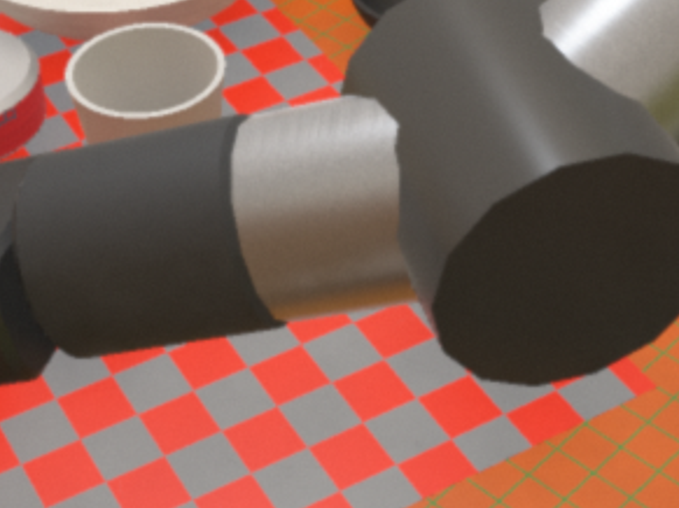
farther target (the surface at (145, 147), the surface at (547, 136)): the surface at (145, 147)
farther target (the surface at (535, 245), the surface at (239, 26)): the surface at (239, 26)
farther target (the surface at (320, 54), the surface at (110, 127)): the surface at (320, 54)
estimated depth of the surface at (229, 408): 66.8 centimeters
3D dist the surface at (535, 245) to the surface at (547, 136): 2.7 centimeters
